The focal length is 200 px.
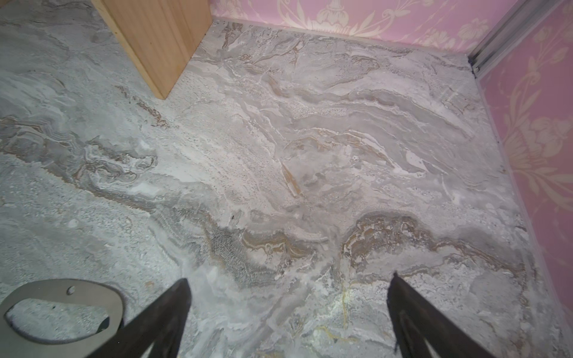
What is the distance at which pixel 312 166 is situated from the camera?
0.937ft

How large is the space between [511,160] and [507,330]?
0.892 ft

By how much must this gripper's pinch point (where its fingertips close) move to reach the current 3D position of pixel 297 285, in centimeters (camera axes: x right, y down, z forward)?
(1.1, 6.6, 13.1)

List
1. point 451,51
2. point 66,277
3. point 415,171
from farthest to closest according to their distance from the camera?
point 451,51, point 415,171, point 66,277

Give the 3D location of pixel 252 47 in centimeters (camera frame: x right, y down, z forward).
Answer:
(-6.7, -22.3, 37.8)

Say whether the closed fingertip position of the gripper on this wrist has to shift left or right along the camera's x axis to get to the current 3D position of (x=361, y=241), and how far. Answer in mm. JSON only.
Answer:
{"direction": "right", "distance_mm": 92}

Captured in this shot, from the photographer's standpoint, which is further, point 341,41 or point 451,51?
point 451,51

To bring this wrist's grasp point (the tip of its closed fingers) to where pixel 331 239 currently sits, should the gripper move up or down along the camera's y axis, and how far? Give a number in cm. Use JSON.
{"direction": "down", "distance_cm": 2.5}

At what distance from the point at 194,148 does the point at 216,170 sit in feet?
0.155

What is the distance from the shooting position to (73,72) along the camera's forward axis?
328mm

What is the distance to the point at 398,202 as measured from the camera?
0.893 ft

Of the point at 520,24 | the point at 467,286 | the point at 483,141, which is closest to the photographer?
the point at 467,286

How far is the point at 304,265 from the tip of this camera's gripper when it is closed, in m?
0.149

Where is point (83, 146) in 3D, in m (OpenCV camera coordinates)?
(-0.282, -0.035, 0.276)

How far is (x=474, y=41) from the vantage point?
0.418m

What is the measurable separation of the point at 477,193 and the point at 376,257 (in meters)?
0.181

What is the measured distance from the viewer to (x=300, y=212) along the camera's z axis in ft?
0.847

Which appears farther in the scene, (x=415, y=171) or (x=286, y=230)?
(x=415, y=171)

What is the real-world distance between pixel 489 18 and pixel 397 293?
0.555 meters

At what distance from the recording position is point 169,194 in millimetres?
258

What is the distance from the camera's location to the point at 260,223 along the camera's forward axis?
0.250 metres

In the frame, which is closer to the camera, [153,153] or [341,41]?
[153,153]

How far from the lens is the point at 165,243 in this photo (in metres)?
0.234

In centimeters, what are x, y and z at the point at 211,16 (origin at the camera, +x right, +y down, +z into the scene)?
(-15.0, -28.8, 39.2)

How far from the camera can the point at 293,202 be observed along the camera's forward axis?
10.36 inches

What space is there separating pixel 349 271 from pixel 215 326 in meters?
0.155

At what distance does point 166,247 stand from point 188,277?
4.2cm
